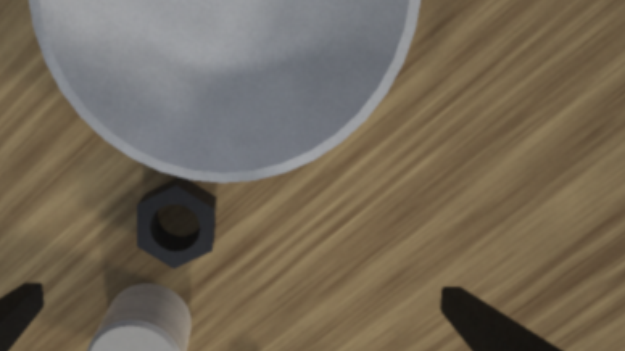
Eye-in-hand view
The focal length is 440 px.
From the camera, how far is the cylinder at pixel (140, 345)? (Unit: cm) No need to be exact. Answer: approx. 14 centimeters
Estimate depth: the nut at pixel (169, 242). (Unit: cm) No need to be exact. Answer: approx. 15 centimeters
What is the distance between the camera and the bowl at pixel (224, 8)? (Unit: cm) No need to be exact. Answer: approx. 14 centimeters
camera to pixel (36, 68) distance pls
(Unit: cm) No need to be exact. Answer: approx. 13 centimeters
